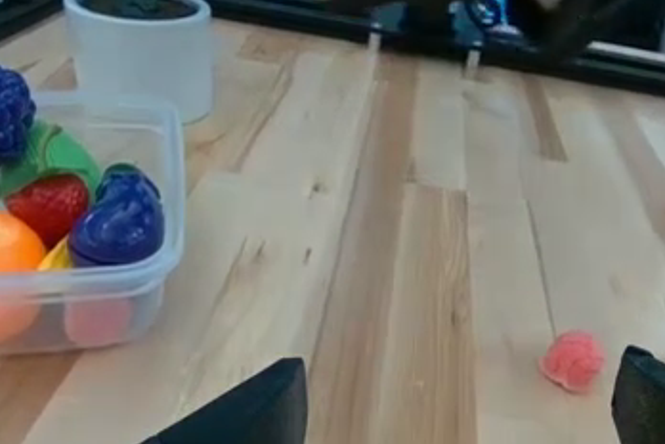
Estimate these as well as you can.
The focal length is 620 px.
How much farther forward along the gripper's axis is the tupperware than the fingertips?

0.130 m

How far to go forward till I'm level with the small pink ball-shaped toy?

0.167 m

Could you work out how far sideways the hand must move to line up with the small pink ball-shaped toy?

0.072 m right

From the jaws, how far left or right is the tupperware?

0.134 m left

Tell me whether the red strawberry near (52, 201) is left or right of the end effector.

Left

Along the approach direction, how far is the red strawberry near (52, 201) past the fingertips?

0.163 m

